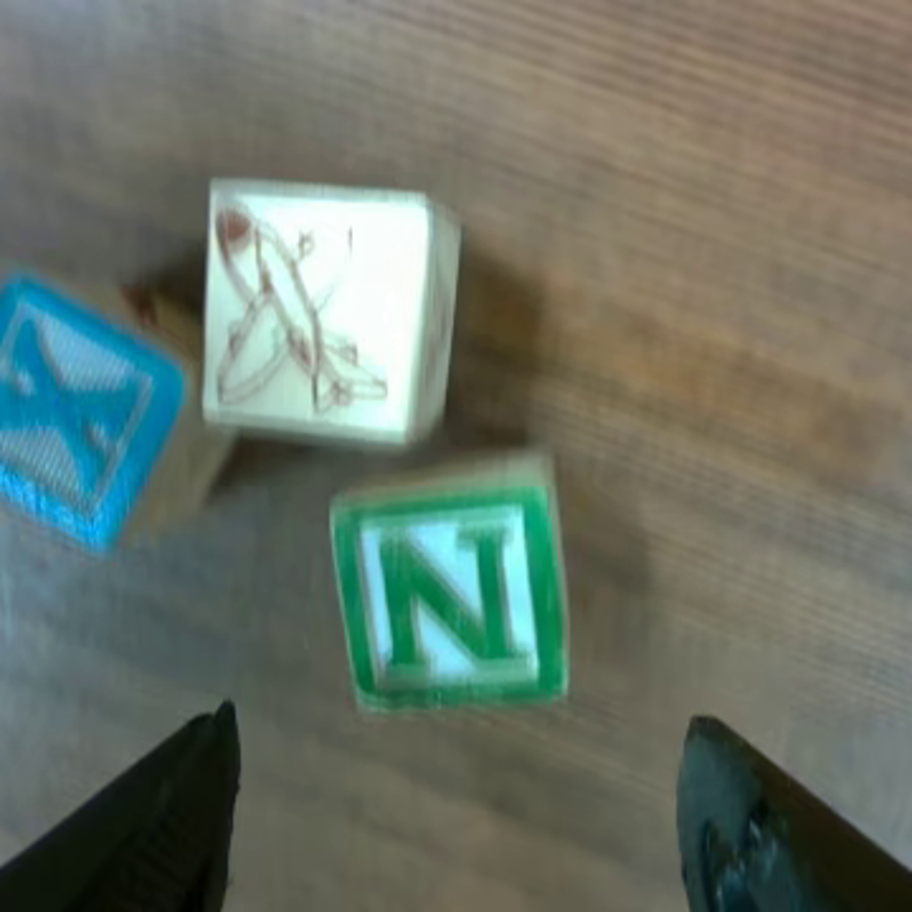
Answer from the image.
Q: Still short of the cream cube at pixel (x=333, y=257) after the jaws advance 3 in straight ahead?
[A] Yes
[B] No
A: [B] No
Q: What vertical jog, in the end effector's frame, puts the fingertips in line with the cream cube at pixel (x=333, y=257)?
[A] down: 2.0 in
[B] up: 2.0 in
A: [B] up: 2.0 in
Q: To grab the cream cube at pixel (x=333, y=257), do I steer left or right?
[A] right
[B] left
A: [B] left
